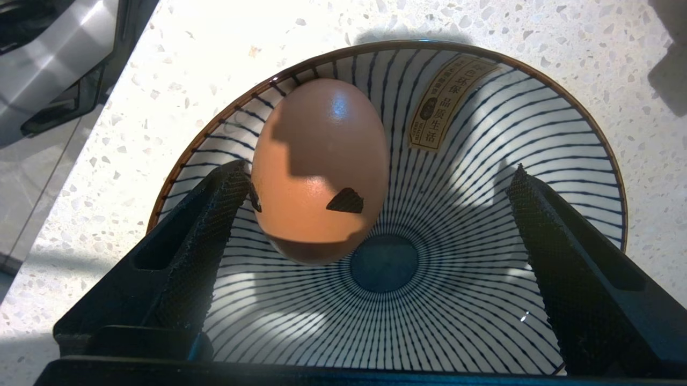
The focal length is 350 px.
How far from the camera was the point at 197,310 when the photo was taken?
91 mm

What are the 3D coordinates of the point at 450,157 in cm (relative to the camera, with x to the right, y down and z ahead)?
(4.3, -1.5, 14.2)

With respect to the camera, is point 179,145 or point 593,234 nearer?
point 593,234

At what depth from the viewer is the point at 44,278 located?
0.151 m

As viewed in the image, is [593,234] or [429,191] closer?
[593,234]

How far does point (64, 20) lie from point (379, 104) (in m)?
0.725

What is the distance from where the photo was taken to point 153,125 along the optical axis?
13.5 cm

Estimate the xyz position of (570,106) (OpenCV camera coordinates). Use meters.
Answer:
(0.081, -0.032, 0.123)

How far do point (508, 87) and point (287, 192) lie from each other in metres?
0.089

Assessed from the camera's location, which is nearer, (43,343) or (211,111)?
(211,111)

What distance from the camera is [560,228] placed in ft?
0.307

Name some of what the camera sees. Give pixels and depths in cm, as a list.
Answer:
- striped plate (483, 177): 14.6 cm

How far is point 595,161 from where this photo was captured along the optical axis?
12.9cm

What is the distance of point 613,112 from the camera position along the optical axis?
15.0 centimetres

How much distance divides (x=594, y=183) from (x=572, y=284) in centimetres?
6.6

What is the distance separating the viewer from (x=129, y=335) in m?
0.063

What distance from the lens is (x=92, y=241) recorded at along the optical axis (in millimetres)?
148

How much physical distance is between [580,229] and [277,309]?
0.124 metres
